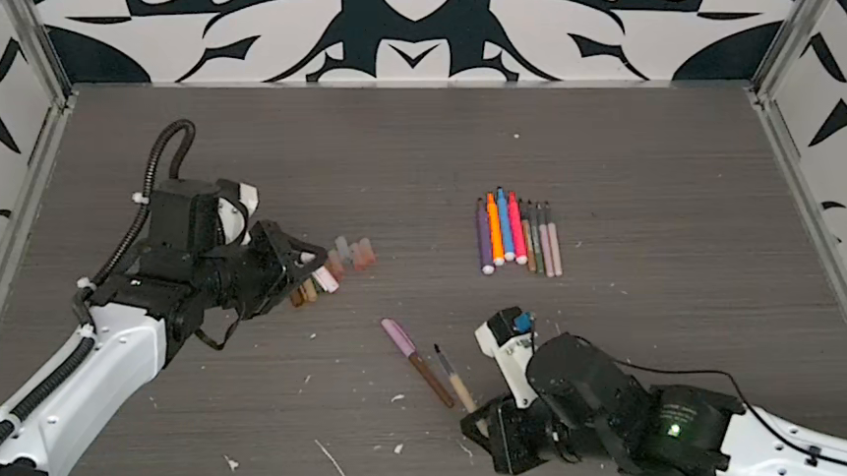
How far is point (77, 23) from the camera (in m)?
1.162
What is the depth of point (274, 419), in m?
0.887
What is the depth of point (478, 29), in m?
1.190
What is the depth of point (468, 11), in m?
1.174
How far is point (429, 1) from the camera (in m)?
1.147
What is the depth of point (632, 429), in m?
0.607
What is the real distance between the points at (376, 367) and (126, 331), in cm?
42.4
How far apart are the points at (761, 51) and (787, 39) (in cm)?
5.4
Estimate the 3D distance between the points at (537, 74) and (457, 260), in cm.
39.8
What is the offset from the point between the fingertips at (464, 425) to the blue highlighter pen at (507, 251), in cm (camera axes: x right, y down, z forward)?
8.4, -15.6, 23.3
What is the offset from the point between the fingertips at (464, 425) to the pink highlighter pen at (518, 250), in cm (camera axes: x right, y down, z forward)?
10.0, -15.8, 23.1
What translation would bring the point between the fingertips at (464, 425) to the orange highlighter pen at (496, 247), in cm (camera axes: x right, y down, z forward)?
6.9, -16.1, 23.4
